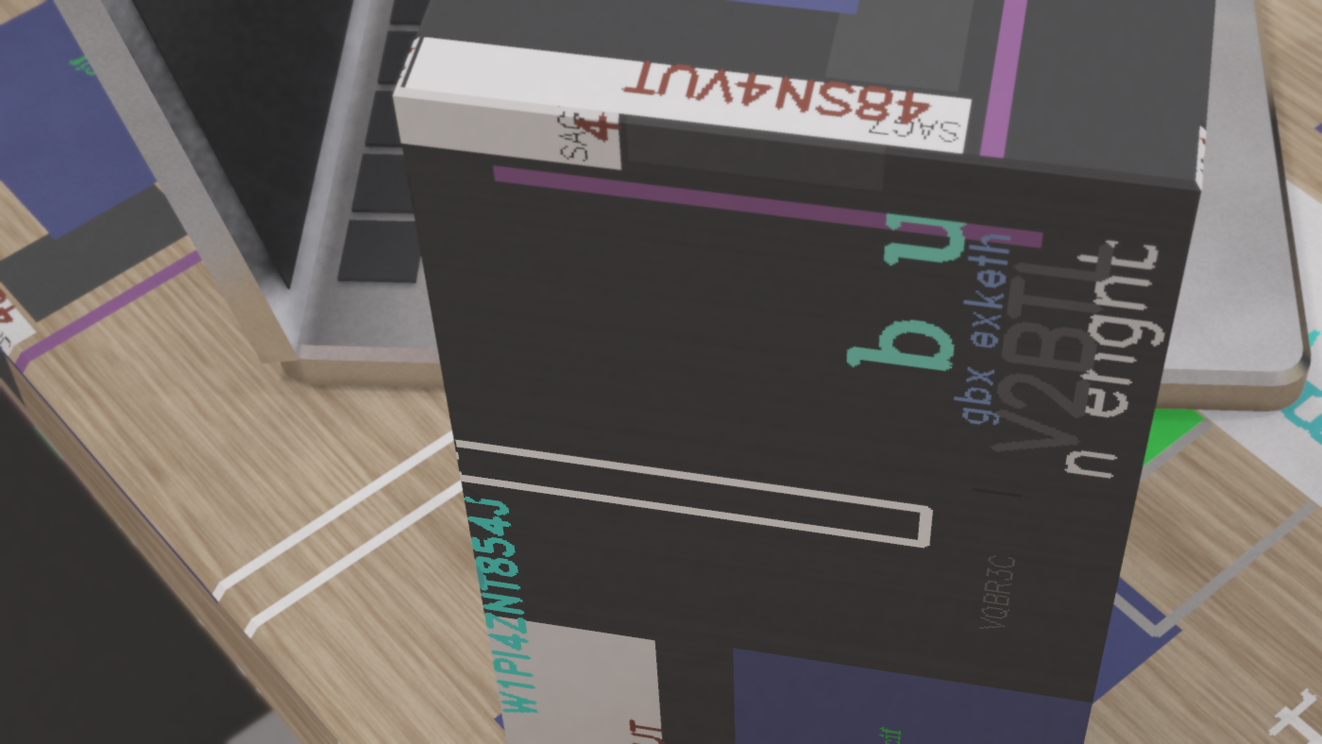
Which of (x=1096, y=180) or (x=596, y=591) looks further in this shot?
(x=596, y=591)

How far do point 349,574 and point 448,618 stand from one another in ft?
0.072

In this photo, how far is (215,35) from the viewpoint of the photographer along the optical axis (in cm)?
42.7

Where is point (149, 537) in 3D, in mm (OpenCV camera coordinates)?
(-101, 33, 454)

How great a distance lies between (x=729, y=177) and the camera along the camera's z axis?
0.279 metres

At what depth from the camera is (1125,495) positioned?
1.023ft

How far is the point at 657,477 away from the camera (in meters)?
0.331

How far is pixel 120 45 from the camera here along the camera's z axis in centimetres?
39.0

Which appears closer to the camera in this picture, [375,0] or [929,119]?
[929,119]

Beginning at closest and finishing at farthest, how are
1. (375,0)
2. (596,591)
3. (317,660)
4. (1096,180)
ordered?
1. (1096,180)
2. (596,591)
3. (317,660)
4. (375,0)

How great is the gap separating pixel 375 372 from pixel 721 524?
0.137m

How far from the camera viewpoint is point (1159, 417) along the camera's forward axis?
0.449m

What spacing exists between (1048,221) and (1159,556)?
17.0 centimetres

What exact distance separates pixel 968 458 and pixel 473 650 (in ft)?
0.454

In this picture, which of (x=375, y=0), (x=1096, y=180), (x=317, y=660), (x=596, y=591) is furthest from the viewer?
(x=375, y=0)

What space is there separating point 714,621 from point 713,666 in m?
0.013

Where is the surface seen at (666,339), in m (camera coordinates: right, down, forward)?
(0.001, -0.004, 0.306)

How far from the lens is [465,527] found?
0.439 m

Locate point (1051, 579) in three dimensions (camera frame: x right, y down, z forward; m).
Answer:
(0.056, 0.030, 0.331)

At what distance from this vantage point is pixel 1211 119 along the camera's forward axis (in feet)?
1.585

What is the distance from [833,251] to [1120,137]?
0.038 metres

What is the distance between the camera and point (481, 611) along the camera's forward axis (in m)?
0.426

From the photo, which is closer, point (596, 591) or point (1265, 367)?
point (596, 591)
